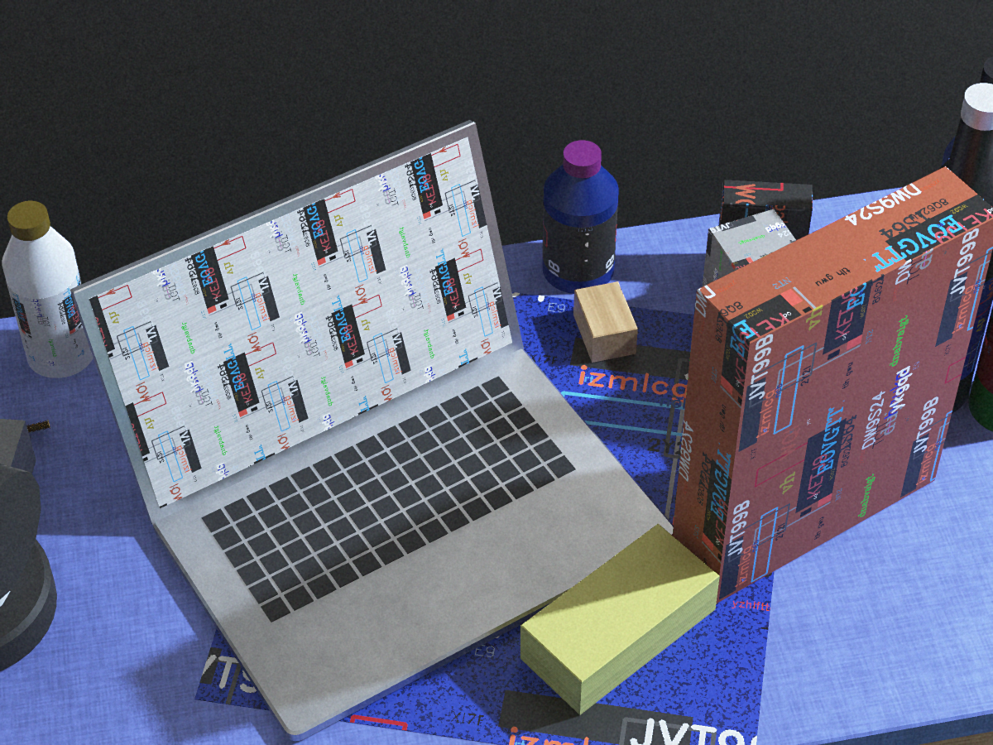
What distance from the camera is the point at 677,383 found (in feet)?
5.464

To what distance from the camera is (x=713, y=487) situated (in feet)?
4.737

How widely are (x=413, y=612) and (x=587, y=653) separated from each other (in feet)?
0.458

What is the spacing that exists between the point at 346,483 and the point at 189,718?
0.729ft

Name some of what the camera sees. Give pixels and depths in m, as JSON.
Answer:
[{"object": "box", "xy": [618, 617], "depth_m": 1.466}]

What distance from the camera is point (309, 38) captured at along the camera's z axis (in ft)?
6.371

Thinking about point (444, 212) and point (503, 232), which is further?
point (503, 232)

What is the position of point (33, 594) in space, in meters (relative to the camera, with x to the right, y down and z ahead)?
(-0.331, 0.159, 1.492)

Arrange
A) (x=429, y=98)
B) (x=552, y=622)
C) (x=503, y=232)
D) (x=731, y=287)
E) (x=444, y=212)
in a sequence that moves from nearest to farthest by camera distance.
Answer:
(x=731, y=287), (x=552, y=622), (x=444, y=212), (x=429, y=98), (x=503, y=232)

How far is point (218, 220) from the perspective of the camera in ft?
6.863

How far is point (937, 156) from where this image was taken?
2.229 m

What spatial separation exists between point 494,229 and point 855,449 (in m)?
0.332

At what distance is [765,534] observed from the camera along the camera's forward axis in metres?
1.496

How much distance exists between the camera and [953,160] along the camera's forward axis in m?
1.477

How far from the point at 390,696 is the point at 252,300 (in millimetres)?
306

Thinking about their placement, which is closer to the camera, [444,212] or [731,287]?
[731,287]

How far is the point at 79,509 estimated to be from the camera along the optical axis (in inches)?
62.45

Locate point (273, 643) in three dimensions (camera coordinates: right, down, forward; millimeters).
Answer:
(-159, 194, 1491)
